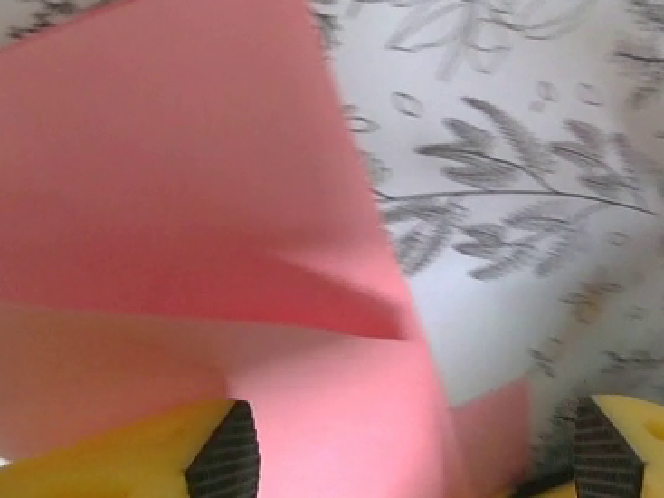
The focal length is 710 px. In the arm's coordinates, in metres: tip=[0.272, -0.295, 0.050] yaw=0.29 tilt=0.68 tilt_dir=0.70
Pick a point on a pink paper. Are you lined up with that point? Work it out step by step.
Pink paper: pixel (109, 223)
Going straight down, the gripper lands at: (303, 345)
Error right in the picture ≈ -0.029 m
Error up in the picture ≈ 0.026 m
Picture right, in the arm's axes = (cos(yaw), sin(yaw)) = (cos(0.29), sin(0.29)) = (0.958, 0.286)
Picture up, in the arm's axes = (-sin(yaw), cos(yaw)) = (-0.286, 0.958)
Move = error right × picture right + error up × picture up = -0.029 × (0.958, 0.286) + 0.026 × (-0.286, 0.958) = (-0.035, 0.017) m
New position = tip + move = (0.272, -0.295) + (-0.035, 0.017) = (0.237, -0.278) m
Length of the move = √((-0.035)² + 0.017²) = 0.039 m
Lined up (within 0.02 m)? 0.039 ≥ 0.02, so no
